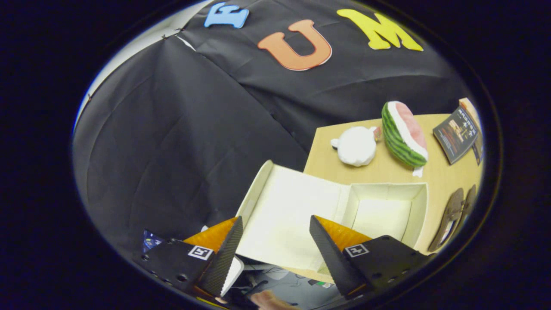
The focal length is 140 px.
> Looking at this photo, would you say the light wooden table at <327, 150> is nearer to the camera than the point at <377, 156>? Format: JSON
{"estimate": false}
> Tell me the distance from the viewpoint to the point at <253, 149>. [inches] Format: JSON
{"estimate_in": 33.2}
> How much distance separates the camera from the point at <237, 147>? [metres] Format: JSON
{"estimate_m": 0.785}
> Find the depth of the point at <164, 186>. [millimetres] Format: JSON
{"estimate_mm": 539}
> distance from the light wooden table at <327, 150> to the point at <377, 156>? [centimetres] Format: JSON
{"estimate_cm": 24.5}
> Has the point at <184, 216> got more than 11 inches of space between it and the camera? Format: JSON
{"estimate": true}
